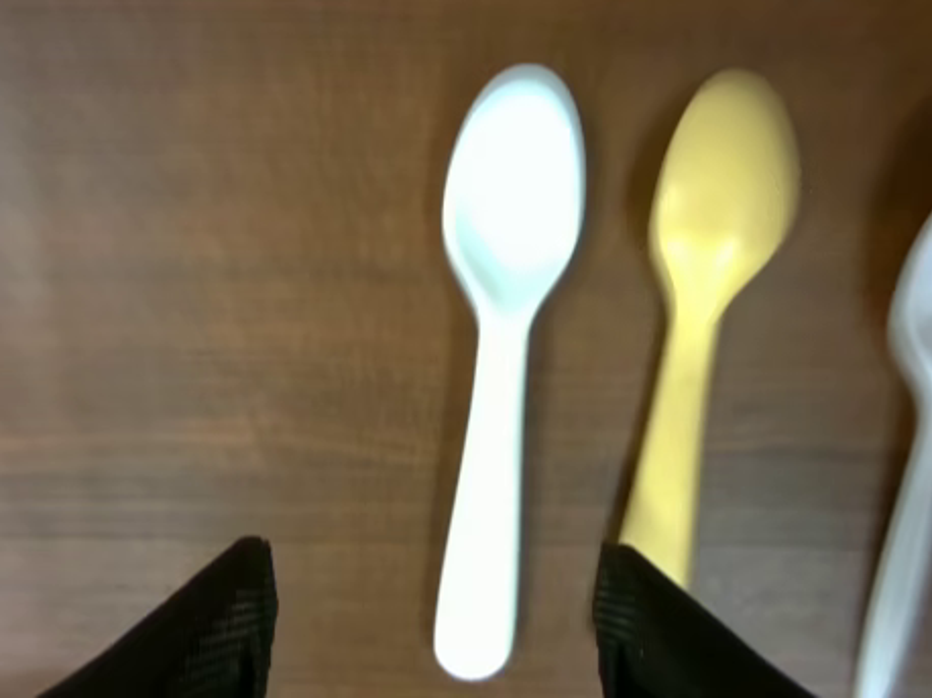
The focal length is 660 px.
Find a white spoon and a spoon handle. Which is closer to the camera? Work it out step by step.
White spoon: at (513, 190), depth ~ 15.4 cm
Spoon handle: at (483, 552), depth ~ 17.4 cm
Depths: 15.4 < 17.4
Closer to the camera: white spoon
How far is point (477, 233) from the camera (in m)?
0.157
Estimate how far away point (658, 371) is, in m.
0.175
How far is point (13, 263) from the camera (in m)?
0.164
